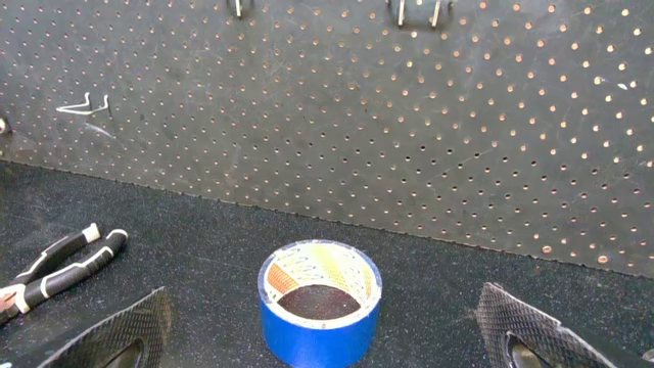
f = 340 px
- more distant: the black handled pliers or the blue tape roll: the black handled pliers
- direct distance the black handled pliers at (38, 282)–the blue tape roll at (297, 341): 23.1 cm
